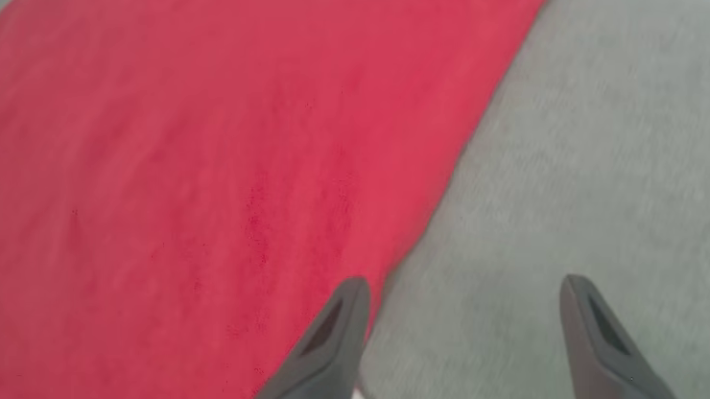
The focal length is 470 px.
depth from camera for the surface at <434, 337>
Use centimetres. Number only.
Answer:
18.6
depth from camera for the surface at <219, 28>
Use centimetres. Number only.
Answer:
30.8
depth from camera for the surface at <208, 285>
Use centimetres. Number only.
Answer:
22.1
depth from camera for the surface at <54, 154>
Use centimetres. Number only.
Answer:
28.8
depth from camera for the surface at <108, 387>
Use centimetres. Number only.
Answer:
21.3
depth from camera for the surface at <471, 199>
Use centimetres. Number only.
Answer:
20.8
